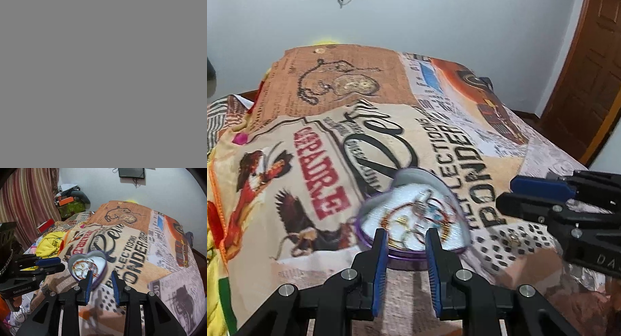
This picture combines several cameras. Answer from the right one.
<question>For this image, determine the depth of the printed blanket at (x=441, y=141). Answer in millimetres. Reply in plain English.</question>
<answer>In this image, the depth of the printed blanket at (x=441, y=141) is roughly 294 millimetres.</answer>
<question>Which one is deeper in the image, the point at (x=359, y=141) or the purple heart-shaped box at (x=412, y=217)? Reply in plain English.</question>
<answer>Comparing how far the purple heart-shaped box at (x=412, y=217) and the point at (x=359, y=141) are from the camera, the farther is the point at (x=359, y=141).</answer>
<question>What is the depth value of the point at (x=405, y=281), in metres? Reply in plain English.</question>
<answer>The distance between the lens and the point at (x=405, y=281) is 0.159 metres.</answer>
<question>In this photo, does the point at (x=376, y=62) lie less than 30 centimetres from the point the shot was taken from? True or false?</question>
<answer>false</answer>
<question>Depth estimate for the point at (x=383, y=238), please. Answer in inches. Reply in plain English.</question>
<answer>The range from the camera to the point at (x=383, y=238) is 4.2 inches.</answer>
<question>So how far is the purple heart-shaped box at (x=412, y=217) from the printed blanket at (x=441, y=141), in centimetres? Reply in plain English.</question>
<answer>Taking depth into account, the purple heart-shaped box at (x=412, y=217) and the printed blanket at (x=441, y=141) are 14.2 centimetres apart.</answer>
